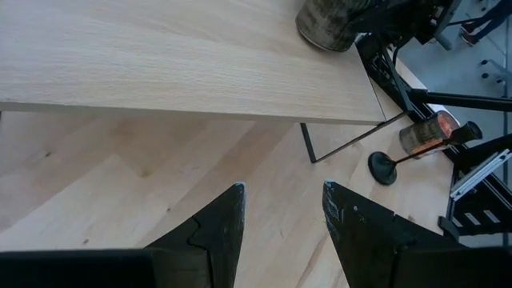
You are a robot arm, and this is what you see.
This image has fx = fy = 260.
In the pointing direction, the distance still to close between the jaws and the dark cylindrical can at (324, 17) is 0.218 meters.
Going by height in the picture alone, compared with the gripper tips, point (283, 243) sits lower.
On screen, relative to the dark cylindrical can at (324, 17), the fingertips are lower.
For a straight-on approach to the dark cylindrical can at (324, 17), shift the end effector 0.062 meters to the right and 0.093 meters up.
